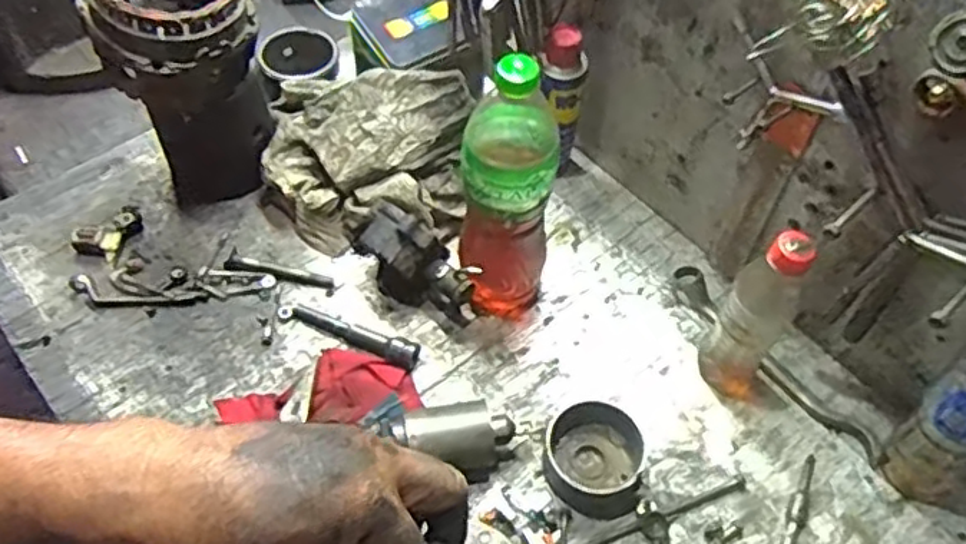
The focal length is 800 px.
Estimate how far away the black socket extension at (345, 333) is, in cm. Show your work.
Endpoints: (283, 305), (419, 359)
True span: about 13.5 cm
Span in the image = sqrt((419 - 283)^2 + (359 - 305)^2) = 146 px
Depth = focal length * true span / span in the image = 800 * 13.5 / 146 = 74.0 cm
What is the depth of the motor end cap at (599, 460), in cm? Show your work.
Endpoints: (593, 400), (593, 519)
True span: about 9.8 cm
Span in the image = 519 - 400 = 119 px
Depth = focal length * true span / span in the image = 800 * 9.8 / 119 = 65.9 cm
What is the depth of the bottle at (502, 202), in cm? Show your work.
Endpoints: (521, 51), (488, 315)
True span: about 22.9 cm
Span in the image = sqrt((521 - 488)^2 + (315 - 51)^2) = 266 px
Depth = focal length * true span / span in the image = 800 * 22.9 / 266 = 68.9 cm
